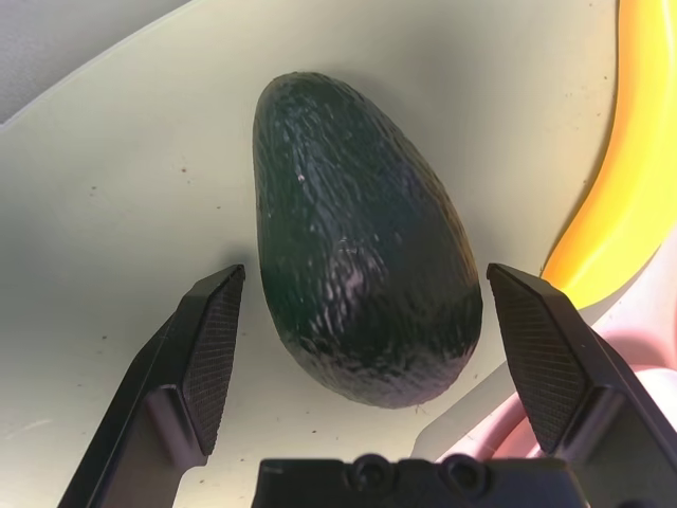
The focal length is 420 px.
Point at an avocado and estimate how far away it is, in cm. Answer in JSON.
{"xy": [360, 238], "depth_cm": 9.6}
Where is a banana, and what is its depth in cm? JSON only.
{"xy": [623, 159], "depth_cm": 18.0}
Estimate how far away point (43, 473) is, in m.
0.135
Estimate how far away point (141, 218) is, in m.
0.126
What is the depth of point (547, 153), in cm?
17.9
